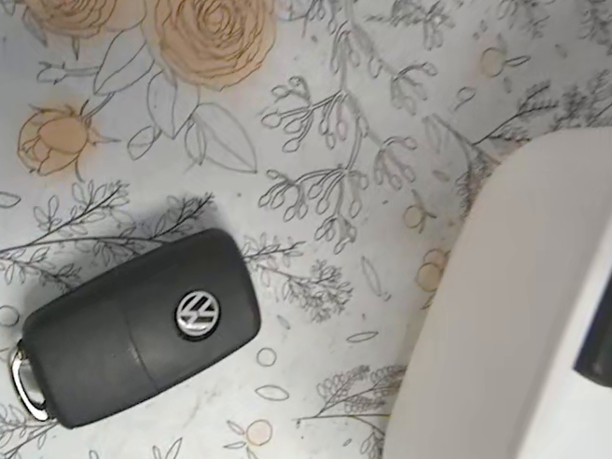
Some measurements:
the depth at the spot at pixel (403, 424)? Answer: about 207 mm
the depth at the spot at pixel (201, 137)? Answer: about 182 mm
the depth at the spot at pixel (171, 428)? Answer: about 194 mm
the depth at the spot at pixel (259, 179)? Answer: about 192 mm
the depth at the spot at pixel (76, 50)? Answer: about 162 mm
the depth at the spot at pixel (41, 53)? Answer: about 158 mm
